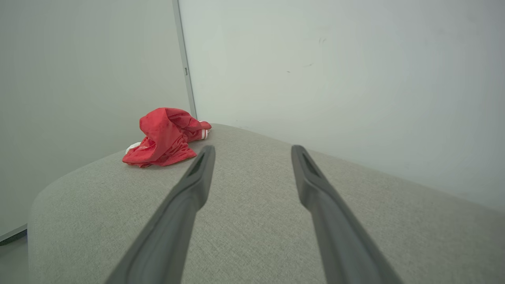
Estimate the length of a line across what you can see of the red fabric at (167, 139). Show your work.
True size ≈ 12.7 cm
Endpoints: (157, 164), (181, 109)
Size in the image = sqrt((181 - 157)^2 + (164 - 109)^2) = 60 px
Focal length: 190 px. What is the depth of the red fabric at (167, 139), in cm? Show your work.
Depth = focal length * true size / size in the image = 190 * 12.7 / 60 = 40.2 cm
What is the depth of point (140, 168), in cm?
40.3
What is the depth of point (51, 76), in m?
0.643
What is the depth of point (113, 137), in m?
0.834
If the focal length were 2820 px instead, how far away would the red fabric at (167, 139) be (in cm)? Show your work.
Depth = focal length * true size / size in the image = 2820 * 12.7 / 60 = 596.9 cm
